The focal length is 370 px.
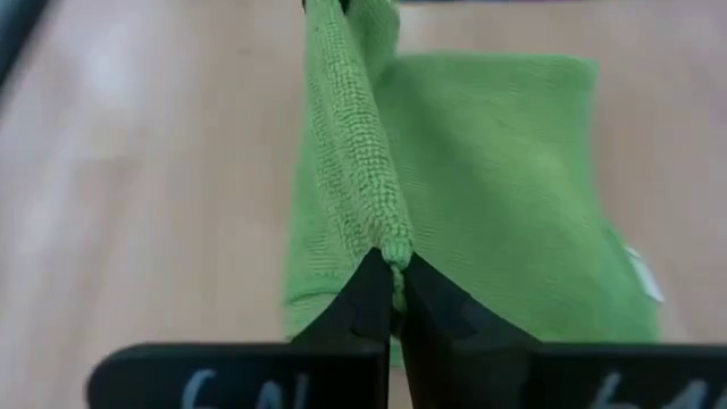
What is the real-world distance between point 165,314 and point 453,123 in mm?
151

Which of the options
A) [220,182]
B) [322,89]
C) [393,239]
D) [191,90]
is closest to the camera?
[393,239]

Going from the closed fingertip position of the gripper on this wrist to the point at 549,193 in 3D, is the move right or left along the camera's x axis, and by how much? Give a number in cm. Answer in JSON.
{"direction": "right", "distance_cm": 6.7}

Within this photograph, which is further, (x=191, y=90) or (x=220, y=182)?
(x=191, y=90)

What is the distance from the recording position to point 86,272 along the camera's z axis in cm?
16.2

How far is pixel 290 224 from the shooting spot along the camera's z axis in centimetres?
16.6

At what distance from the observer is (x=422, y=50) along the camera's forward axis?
0.692 feet

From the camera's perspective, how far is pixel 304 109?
0.20m

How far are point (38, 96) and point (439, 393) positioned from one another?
0.887ft

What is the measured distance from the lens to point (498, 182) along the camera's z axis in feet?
0.52

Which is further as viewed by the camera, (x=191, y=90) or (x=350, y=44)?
(x=191, y=90)

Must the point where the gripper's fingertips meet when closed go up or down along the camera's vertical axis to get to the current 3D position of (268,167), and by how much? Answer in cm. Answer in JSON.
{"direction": "up", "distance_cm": 3.7}

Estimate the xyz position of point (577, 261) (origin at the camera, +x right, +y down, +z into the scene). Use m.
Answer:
(0.083, 0.022, 0.141)

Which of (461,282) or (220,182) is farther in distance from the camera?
(220,182)

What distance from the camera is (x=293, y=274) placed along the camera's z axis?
152mm

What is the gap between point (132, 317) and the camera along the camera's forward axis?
15.2 centimetres

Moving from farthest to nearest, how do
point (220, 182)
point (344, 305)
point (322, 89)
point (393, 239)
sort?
point (220, 182)
point (322, 89)
point (393, 239)
point (344, 305)

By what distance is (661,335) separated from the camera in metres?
0.14

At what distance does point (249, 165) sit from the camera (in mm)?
183

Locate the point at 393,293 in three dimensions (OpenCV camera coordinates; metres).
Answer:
(0.006, 0.019, 0.079)

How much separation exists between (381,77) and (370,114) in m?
0.07

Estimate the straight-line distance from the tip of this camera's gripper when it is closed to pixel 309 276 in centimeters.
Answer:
4.8

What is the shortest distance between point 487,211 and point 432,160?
0.03m

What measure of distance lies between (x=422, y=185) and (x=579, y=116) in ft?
0.28

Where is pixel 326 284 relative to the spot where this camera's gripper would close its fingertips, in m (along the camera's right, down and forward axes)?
(-0.024, 0.011, 0.026)

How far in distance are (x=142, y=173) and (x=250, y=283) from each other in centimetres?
8.5

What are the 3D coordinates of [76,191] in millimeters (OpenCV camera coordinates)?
(-143, -7, 181)
